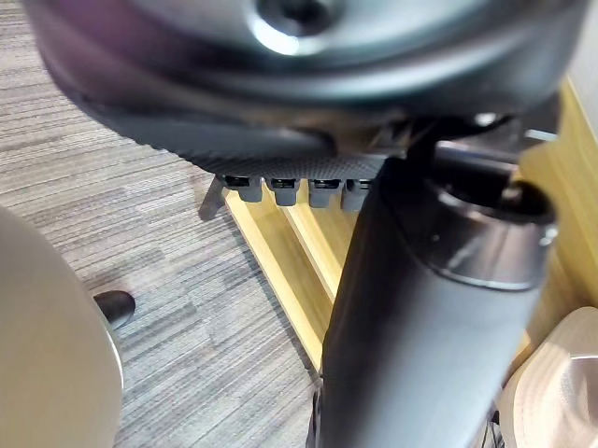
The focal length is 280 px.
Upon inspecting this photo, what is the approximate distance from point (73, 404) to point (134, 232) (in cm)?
40.9

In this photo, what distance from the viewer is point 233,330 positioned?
0.550m

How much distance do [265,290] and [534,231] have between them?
58.3 centimetres

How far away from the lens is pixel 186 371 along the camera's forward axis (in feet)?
1.637

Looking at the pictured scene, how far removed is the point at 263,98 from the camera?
1.79 inches

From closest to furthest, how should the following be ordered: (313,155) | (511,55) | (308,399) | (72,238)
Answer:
1. (511,55)
2. (313,155)
3. (72,238)
4. (308,399)

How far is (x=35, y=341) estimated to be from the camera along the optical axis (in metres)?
0.137

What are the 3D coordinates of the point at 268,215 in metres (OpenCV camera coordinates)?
(-0.075, -0.041, 0.505)

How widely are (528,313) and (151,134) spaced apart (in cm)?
7.6

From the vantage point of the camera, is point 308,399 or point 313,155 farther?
point 308,399

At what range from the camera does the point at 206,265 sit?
54.8 centimetres

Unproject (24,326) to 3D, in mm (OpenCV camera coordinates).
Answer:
(-139, 43, 134)

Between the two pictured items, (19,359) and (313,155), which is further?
(19,359)

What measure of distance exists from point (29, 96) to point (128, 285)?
1.180 feet

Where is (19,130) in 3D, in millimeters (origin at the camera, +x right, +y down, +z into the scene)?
(-475, -176, 445)

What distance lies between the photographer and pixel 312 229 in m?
0.356

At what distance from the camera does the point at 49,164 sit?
458 millimetres

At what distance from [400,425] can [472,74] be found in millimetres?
60

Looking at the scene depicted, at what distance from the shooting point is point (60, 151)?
46.8 cm

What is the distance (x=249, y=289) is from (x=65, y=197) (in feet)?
1.151

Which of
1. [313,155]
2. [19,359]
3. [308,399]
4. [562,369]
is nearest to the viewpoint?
[313,155]

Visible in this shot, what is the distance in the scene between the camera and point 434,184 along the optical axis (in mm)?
45

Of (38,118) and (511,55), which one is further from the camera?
(38,118)
